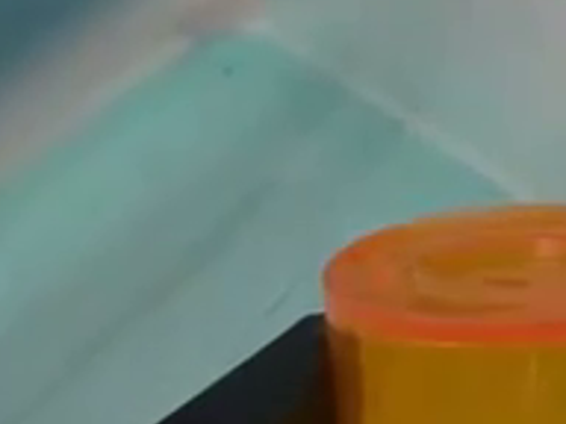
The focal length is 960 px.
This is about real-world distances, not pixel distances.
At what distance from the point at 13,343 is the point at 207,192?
62 millimetres

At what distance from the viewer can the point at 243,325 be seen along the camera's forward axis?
238 millimetres

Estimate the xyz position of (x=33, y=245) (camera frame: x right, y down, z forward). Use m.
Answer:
(-0.063, 0.009, 0.264)

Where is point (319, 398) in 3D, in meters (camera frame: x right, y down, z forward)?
(0.004, 0.017, 0.089)

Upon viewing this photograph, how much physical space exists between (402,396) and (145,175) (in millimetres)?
198

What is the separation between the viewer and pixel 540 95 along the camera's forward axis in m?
0.25

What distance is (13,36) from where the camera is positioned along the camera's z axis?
276 millimetres

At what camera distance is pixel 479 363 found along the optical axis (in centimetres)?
7.9

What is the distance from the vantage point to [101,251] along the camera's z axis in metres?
0.26

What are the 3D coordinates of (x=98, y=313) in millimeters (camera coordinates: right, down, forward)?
(-44, 25, 247)

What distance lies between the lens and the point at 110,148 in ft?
0.93

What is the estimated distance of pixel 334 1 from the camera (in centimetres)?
30.3

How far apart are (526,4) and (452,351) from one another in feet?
0.54

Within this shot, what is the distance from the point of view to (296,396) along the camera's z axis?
3.38 inches

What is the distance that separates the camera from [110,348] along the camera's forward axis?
0.785ft
